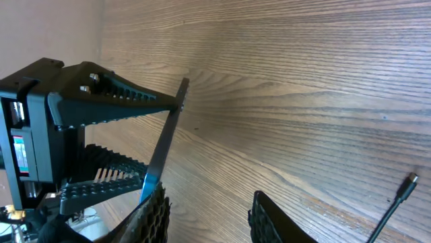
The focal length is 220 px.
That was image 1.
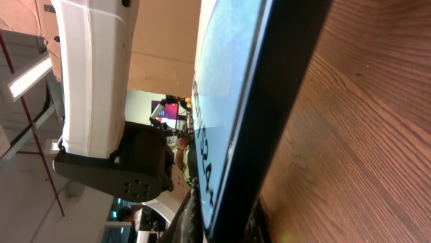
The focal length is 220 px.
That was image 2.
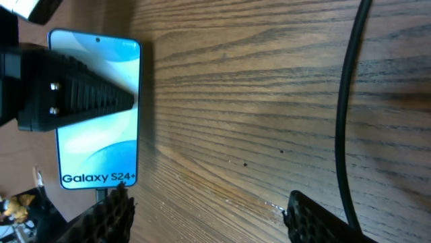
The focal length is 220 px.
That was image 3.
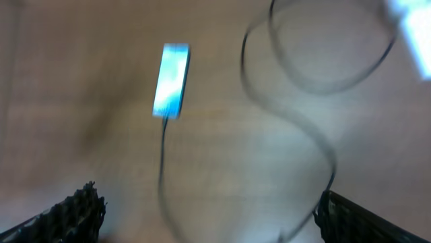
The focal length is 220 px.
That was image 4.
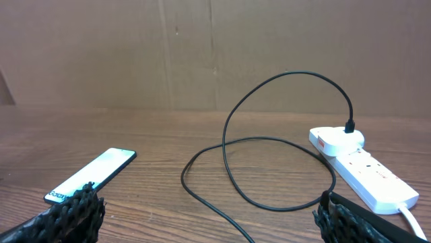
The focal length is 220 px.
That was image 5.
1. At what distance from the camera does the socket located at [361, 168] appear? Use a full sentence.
Measured from the camera, the socket located at [361, 168] is 33.8 cm away.
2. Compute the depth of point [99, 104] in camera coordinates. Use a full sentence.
The picture puts point [99, 104] at a depth of 76.0 cm.
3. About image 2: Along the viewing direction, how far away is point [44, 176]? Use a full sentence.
The depth of point [44, 176] is 367.2 cm.
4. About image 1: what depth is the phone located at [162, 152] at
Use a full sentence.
The range from the camera to the phone located at [162, 152] is 13.0 cm.
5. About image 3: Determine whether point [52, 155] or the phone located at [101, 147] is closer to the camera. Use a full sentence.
Of point [52, 155] and the phone located at [101, 147], the shallower in depth is the phone located at [101, 147].
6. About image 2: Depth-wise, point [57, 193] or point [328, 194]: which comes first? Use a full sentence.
Of point [57, 193] and point [328, 194], the lower depth value goes to point [328, 194].
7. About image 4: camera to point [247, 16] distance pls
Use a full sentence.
Looking through the camera, point [247, 16] is about 46.4 cm away.
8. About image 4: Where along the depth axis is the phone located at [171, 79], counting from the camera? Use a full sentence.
The distance from the camera to the phone located at [171, 79] comes out to 51.6 cm.
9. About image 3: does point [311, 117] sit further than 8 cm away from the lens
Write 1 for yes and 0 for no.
1
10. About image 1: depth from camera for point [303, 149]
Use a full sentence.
Relative to the camera, point [303, 149] sits at a depth of 29.0 cm.
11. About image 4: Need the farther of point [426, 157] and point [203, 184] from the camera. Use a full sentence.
Out of point [426, 157] and point [203, 184], the one further from the camera is point [203, 184].
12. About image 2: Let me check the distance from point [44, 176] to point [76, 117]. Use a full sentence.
Point [44, 176] and point [76, 117] sit about 450.0 cm from each other.
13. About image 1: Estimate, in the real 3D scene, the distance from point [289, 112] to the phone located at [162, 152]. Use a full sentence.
A straight line from point [289, 112] to the phone located at [162, 152] would be 22.1 cm long.
